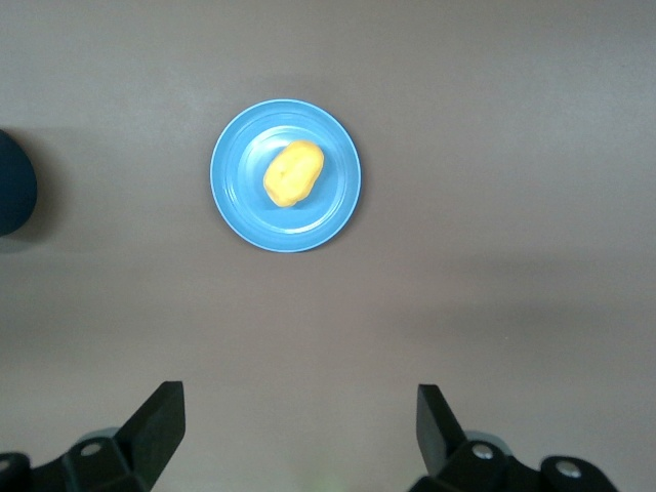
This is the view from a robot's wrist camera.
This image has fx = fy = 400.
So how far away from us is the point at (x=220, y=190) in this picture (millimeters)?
535
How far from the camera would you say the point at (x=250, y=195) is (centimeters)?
54.4
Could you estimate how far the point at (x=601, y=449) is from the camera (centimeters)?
60.5
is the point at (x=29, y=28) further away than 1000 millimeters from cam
No
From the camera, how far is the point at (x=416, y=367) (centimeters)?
59.2
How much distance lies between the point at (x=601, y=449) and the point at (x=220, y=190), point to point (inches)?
27.1
